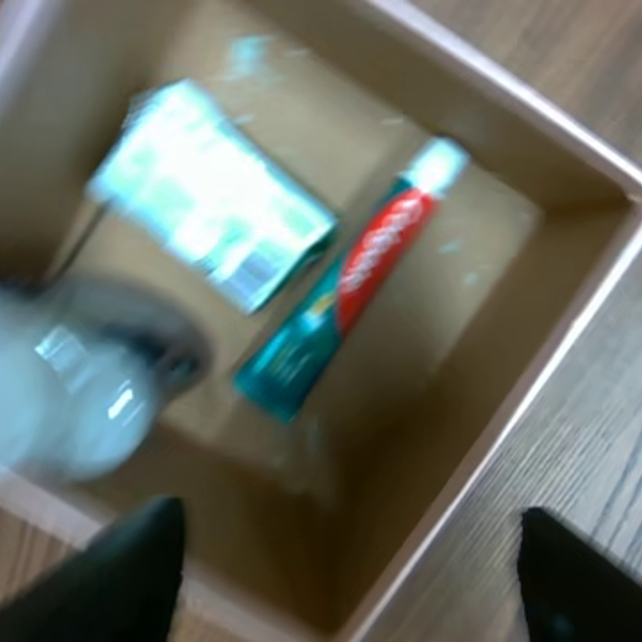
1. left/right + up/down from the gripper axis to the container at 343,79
Left: 0.002 meters, up: 0.056 meters
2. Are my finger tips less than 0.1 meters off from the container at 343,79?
No
